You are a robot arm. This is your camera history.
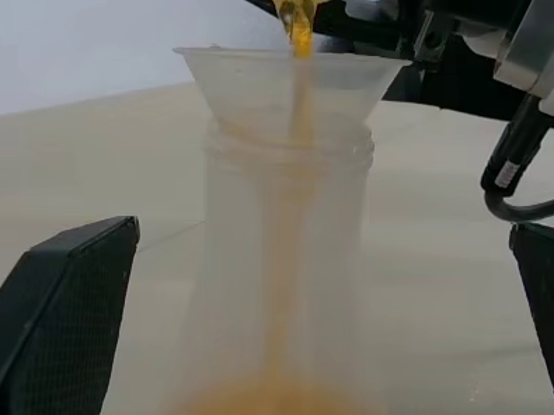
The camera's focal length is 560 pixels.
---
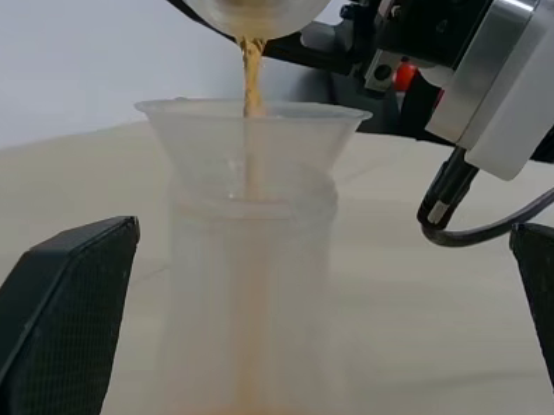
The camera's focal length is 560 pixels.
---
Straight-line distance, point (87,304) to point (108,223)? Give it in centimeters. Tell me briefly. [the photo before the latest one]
Straight-line distance, point (87,304) to point (108,223): 2.0 centimeters.
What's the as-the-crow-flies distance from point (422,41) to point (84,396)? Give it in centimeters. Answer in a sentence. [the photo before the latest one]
Measured in 3D, the distance from point (422,41) to point (84,396) is 14.4 centimeters.
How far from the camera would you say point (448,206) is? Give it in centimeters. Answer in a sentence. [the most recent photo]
Looking through the camera, point (448,206) is about 17.9 centimeters away.
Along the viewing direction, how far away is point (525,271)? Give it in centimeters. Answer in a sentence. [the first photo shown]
Point (525,271) has a depth from the camera of 9.6 centimeters.
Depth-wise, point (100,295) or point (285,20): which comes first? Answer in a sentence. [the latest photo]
Measured from the camera, the closer of point (100,295) and point (285,20) is point (100,295).
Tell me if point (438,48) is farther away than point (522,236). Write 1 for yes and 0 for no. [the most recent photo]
1
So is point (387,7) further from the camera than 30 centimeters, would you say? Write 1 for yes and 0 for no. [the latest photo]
0
